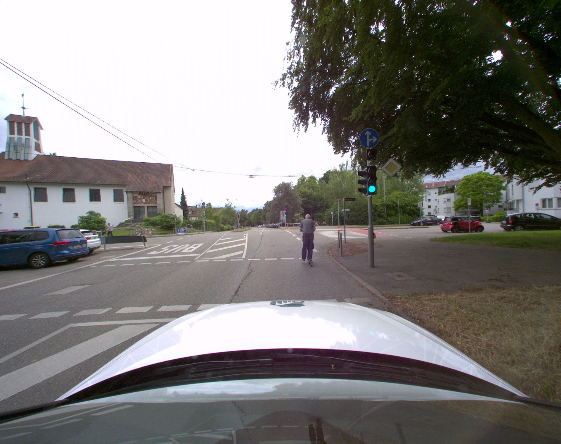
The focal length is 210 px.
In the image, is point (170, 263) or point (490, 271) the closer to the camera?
point (490, 271)

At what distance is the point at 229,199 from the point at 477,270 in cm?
5604

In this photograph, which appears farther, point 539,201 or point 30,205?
point 30,205

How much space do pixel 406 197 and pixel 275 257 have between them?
1430 inches

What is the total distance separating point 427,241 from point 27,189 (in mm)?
52114

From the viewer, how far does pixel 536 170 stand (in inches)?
426

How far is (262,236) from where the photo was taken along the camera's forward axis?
19.9m

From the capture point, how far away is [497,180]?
150 feet

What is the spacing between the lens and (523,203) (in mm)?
32603

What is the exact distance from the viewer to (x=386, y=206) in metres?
37.1

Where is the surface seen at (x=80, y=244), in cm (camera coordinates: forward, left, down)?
(956, 928, 108)

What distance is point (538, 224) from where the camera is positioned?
17038mm

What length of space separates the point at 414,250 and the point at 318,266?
4.94m

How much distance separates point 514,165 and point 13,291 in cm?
2255

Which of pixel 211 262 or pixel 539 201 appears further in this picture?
pixel 539 201

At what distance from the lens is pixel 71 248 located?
9.08 metres

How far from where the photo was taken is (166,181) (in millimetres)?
40604

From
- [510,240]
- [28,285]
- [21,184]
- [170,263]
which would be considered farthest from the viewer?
[21,184]

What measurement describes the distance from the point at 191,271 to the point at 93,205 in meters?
41.6

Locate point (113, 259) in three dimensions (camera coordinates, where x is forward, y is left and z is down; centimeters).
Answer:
(992, 806, 179)

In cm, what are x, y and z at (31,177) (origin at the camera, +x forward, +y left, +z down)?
(3268, 3942, -662)

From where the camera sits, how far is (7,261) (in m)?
8.29

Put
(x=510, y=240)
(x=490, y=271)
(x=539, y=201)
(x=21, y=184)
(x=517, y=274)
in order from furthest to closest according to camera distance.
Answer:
1. (x=21, y=184)
2. (x=539, y=201)
3. (x=510, y=240)
4. (x=490, y=271)
5. (x=517, y=274)
